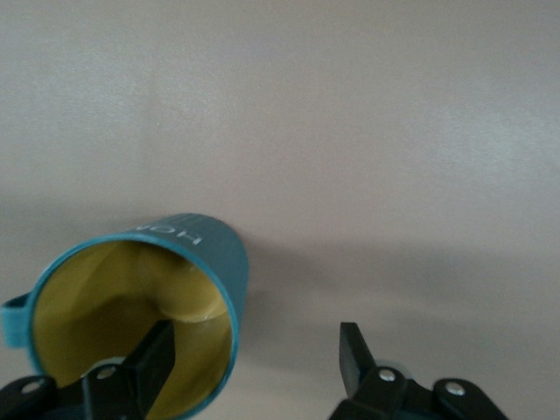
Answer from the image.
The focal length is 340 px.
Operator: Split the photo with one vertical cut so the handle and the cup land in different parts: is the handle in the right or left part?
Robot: Left
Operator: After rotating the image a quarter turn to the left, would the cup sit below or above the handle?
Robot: Above
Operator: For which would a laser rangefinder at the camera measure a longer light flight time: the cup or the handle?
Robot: The cup
